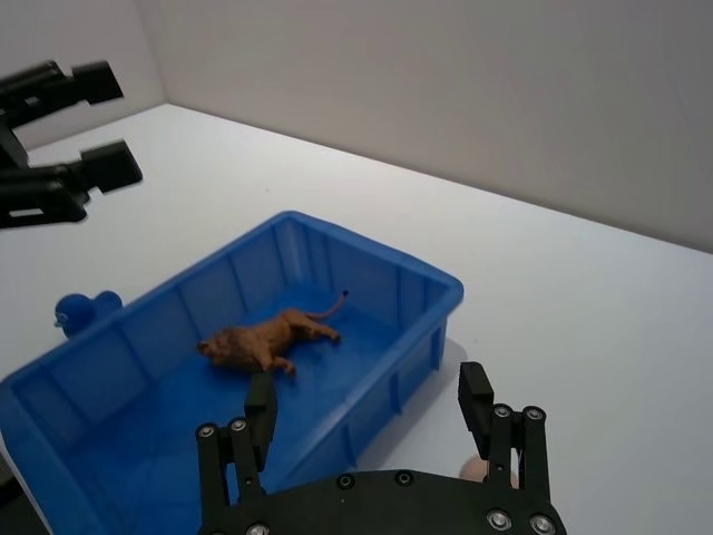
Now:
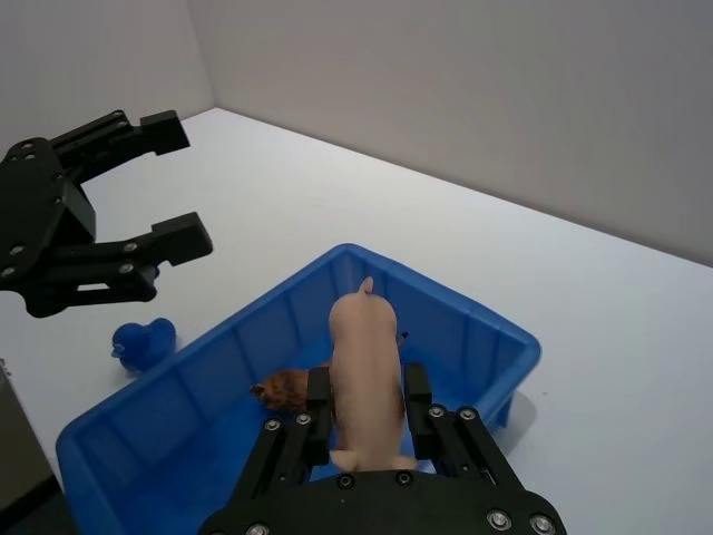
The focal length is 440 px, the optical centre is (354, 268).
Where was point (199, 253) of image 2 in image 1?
[127, 181]
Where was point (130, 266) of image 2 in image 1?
[58, 184]
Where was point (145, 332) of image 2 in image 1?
[90, 304]
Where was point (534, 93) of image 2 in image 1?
[463, 74]
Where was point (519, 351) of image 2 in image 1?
[443, 291]
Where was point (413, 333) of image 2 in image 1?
[352, 291]
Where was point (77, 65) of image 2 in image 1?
[17, 55]
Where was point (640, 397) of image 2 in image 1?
[558, 338]
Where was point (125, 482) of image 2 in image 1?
[68, 440]
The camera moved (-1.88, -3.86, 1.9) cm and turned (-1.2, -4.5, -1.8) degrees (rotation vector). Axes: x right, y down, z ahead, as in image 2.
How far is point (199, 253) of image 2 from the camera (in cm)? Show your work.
Same point in image 1: (127, 181)
Lens distortion: small
Without the rotation = (127, 181) rotated by (1.2, 4.5, 1.8) degrees = (171, 168)
Shift in y = 168 - 253 = -85 px
Pixels from centre = 168 - 268 = -100 px
Depth = (focal length * move down - pixels from centre * move ahead) / shift = (440 * (-3.86) - (-100) * 1.9) / (-85) = (-1698.4 - (-190)) / (-85) = -1508.4 / (-85) = 17.7 cm
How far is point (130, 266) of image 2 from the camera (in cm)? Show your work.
Same point in image 1: (58, 184)
Lens distortion: small
Without the rotation = (58, 184) rotated by (1.2, 4.5, 1.8) degrees = (107, 170)
Shift in y = 170 - 266 = -96 px
Pixels from centre = 170 - 268 = -98 px
Depth = (focal length * move down - pixels from centre * move ahead) / shift = (440 * (-3.86) - (-98) * 1.9) / (-96) = (-1698.4 - (-186.2)) / (-96) = -1512.2 / (-96) = 15.8 cm
